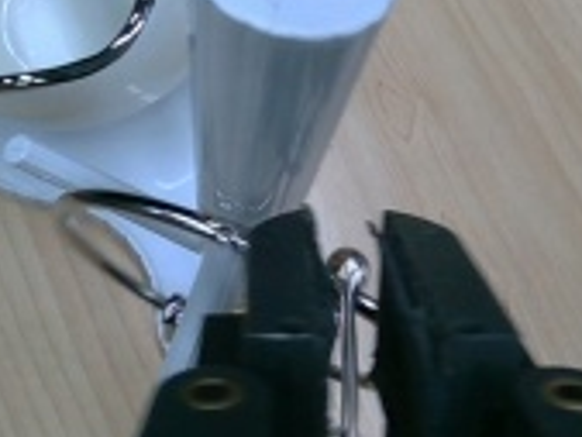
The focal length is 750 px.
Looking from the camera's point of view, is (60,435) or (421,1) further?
(421,1)

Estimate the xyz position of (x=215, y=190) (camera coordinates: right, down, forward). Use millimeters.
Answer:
(-10, -3, 95)

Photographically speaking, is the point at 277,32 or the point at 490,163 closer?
the point at 277,32

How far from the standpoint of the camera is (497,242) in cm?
33.9

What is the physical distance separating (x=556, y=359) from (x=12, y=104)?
0.245 meters

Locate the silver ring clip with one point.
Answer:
(342, 366)

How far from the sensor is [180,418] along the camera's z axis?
65 millimetres

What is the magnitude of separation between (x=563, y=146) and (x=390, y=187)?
0.285 feet

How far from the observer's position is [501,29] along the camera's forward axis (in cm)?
37.0

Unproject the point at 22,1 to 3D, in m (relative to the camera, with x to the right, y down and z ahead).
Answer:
(-0.116, -0.093, 0.321)

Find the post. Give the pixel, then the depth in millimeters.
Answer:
[284, 56], 70 millimeters

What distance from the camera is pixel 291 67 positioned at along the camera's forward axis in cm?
7.1

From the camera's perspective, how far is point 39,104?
0.859ft

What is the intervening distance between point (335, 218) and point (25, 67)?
5.84 inches

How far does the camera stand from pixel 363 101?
35.1 cm

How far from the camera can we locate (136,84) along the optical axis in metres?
0.269

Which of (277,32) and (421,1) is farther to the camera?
(421,1)

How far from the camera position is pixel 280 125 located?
0.084 m
